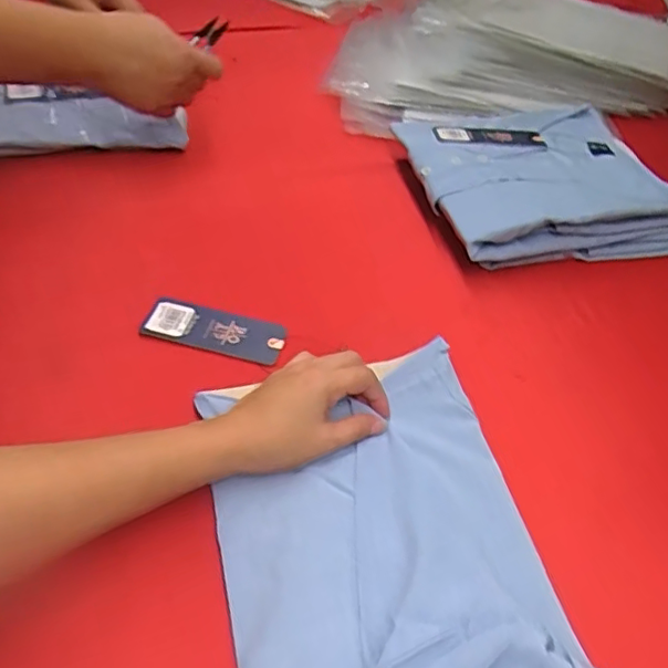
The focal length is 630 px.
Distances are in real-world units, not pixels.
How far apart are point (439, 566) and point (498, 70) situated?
0.707m

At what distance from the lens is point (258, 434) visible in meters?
0.434

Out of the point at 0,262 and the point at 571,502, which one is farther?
the point at 0,262

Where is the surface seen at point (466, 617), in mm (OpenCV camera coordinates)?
(78, 167, 376)

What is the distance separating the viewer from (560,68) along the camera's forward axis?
0.850m

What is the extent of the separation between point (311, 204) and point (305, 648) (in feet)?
1.377

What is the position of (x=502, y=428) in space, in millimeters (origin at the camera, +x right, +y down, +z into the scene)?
(145, 81, 543)

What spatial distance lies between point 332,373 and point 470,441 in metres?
0.122

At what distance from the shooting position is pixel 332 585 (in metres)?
0.391

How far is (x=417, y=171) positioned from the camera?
64.7cm

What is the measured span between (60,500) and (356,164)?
472mm

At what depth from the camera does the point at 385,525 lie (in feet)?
1.386

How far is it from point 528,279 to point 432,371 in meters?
0.165

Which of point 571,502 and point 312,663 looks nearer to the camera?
point 312,663

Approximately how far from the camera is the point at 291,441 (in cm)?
44.4

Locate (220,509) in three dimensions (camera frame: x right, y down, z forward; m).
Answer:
(-0.078, 0.120, 0.442)

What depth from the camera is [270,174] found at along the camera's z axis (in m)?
0.659

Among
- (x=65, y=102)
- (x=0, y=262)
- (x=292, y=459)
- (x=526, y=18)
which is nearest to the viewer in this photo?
(x=292, y=459)

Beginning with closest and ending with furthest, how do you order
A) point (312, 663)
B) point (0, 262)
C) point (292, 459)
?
point (312, 663) → point (292, 459) → point (0, 262)

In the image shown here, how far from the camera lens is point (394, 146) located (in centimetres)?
74.6

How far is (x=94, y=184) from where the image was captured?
65.4cm

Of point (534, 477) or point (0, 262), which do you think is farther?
point (0, 262)

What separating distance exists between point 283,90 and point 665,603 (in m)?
0.884
